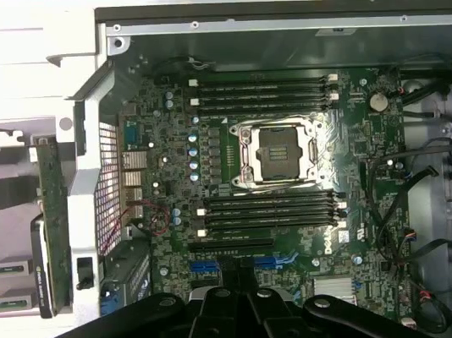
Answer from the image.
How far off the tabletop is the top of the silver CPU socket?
0.8 inches
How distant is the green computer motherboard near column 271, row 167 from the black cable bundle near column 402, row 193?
5.7 inches
